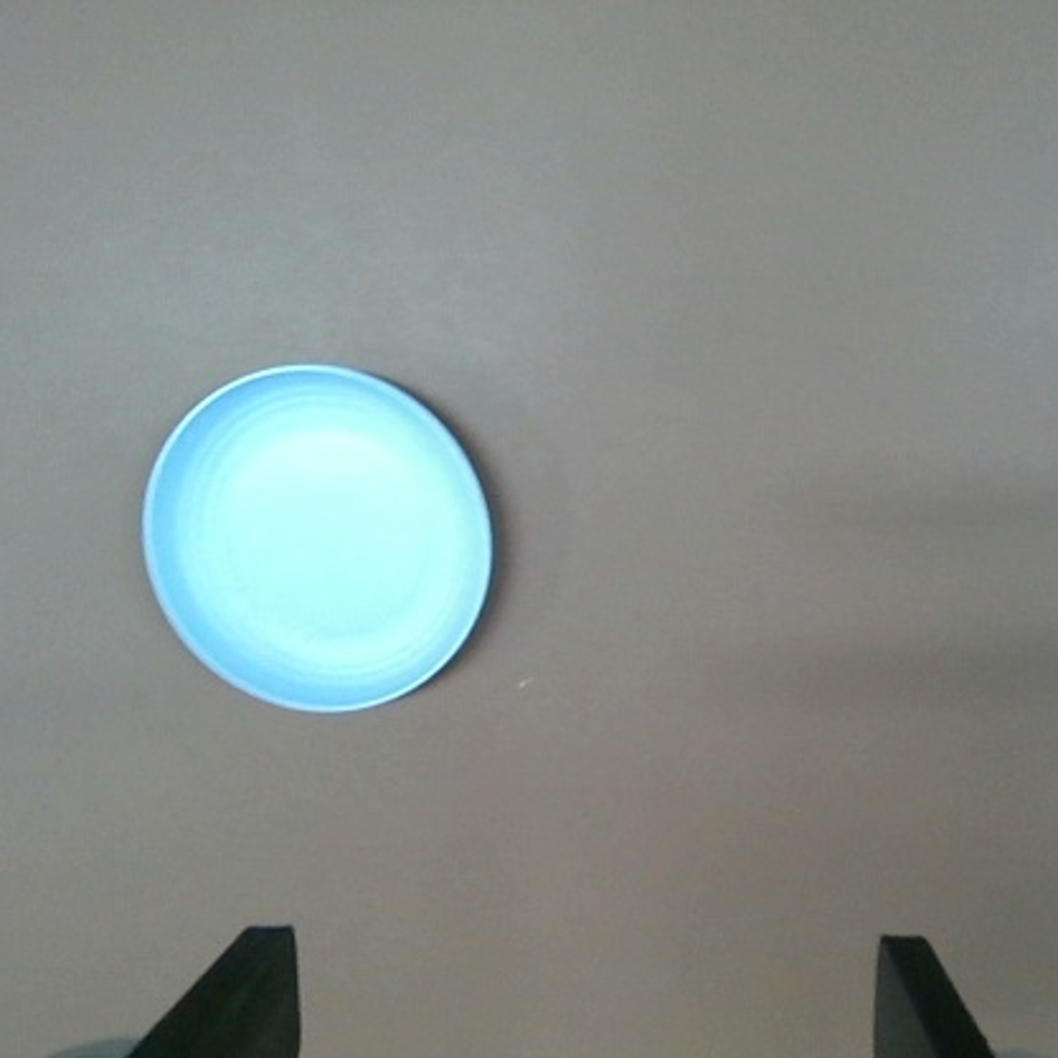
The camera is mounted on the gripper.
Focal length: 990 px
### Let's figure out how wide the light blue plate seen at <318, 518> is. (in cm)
It's about 20.2 centimetres across.

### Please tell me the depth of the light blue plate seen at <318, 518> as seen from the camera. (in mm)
580 millimetres from the camera.

